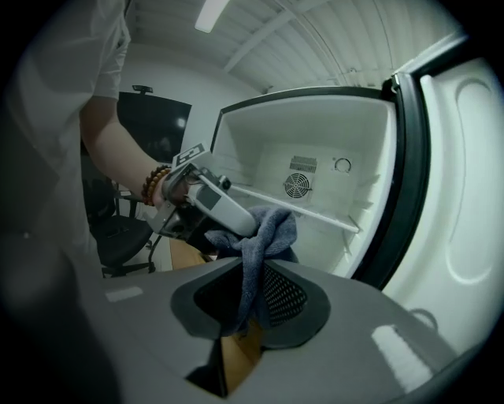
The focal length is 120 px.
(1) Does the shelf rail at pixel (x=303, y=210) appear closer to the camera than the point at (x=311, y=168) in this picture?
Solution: yep
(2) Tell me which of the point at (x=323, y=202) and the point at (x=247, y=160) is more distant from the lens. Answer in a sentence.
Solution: That would be the point at (x=247, y=160).
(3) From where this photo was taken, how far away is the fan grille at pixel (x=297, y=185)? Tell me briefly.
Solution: Close to 14.6 inches.
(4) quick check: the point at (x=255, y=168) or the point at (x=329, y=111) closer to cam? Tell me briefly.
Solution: Looks like the point at (x=329, y=111).
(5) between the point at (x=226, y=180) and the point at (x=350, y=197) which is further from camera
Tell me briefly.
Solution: The point at (x=350, y=197).
